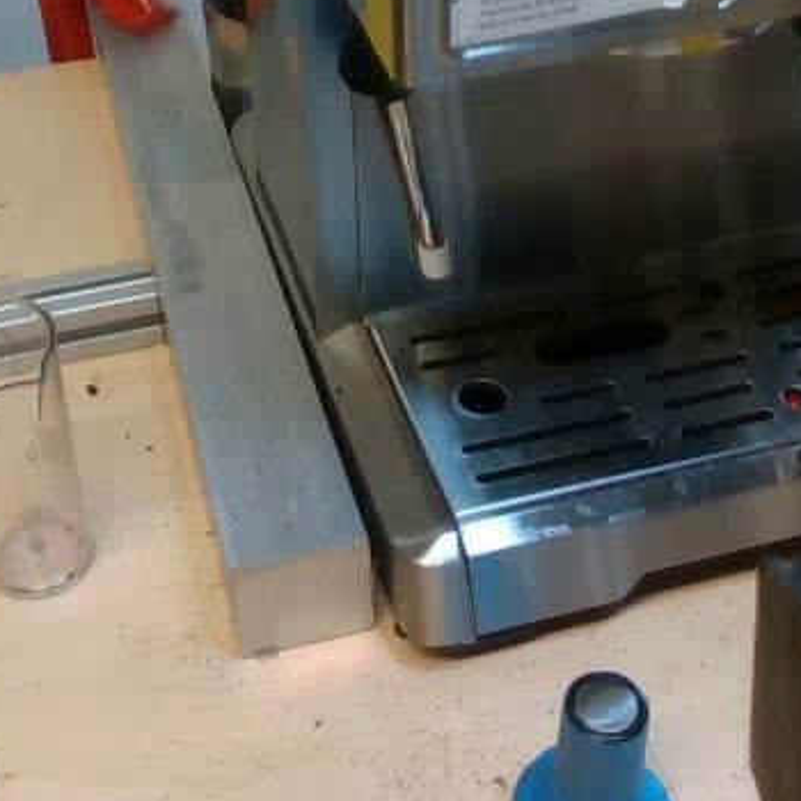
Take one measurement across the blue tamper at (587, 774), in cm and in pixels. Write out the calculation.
Physical size ≈ 4.4 cm
Edge pixels: (520, 774), (660, 774)
Apparent size = 660 - 520 = 140 px
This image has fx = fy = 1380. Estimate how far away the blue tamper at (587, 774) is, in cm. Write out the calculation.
Depth = focal length * physical size / apparent size = 1380 * 4.4 / 140 = 43.4 cm
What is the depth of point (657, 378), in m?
0.524
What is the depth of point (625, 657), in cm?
49.7
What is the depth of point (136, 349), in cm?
63.4
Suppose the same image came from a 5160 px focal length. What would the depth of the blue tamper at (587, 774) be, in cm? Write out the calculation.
Depth = focal length * physical size / apparent size = 5160 * 4.4 / 140 = 162.2 cm
